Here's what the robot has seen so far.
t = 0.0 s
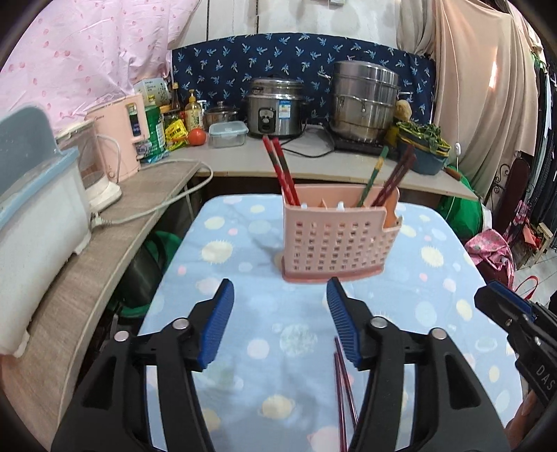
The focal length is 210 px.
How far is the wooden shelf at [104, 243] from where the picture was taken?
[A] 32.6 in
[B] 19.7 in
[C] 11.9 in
C
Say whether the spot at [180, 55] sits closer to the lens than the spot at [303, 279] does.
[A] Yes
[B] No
B
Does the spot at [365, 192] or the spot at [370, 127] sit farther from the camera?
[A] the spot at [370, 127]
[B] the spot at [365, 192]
A
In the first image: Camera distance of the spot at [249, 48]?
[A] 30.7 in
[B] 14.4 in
A
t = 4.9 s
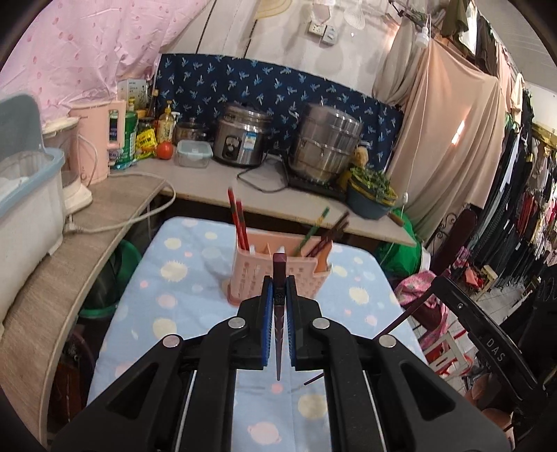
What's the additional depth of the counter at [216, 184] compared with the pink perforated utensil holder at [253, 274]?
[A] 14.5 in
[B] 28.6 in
A
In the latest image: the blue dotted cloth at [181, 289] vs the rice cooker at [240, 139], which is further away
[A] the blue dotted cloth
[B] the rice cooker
B
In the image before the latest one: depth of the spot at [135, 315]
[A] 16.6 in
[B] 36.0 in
A
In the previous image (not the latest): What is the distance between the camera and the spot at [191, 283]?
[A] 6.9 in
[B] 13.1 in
B
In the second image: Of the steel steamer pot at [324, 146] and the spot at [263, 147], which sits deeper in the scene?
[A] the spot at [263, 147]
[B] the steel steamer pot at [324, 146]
A
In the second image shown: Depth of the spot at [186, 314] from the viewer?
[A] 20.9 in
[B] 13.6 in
B
